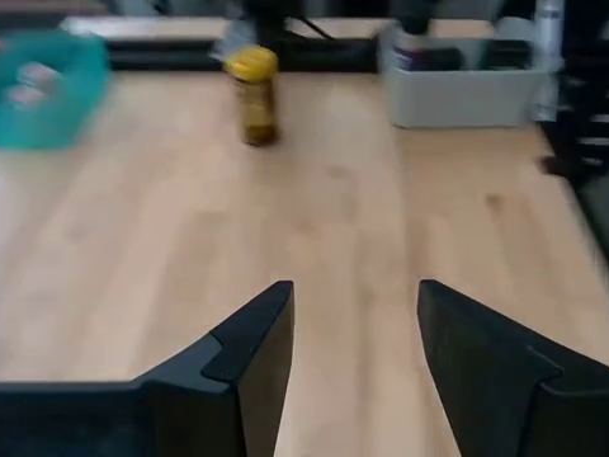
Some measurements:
Along the viewing direction, how far away is the spot at (508, 422)?
6.3 cm
Quick one: the spot at (327, 183) or the spot at (296, 371), which is farther out from the camera?
The spot at (327, 183)
What distance separates the spot at (128, 67) from the camera?
63.2 cm
How far does the camera sit from the spot at (131, 231)?
43.1 cm
nearer the camera? the spot at (594, 78) or the spot at (119, 192)
The spot at (119, 192)
Report the point-to-point distance between the spot at (594, 78) and the spot at (327, 183).
44.4 cm
